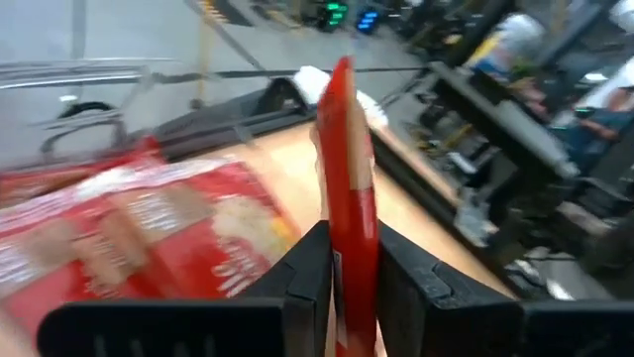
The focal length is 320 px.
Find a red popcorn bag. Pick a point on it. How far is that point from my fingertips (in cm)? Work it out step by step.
Where the fingertips would meet: pixel (349, 238), depth ≈ 11.0 cm
Red popcorn bag: pixel (344, 145), depth ≈ 8.5 cm
Ahead = object depth - fingertip depth = 8.5 - 11.0 = -2.5 cm
Right of the fingertips ≈ -0.4 cm
Down from the fingertips ≈ -2.9 cm
Total distance = √(ahead² + right² + down²) = √((-2.5)² + (-0.4)² + (-2.9)²) = 3.8 cm
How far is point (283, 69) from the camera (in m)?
2.786
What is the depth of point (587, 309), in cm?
3.4
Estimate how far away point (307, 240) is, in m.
0.087
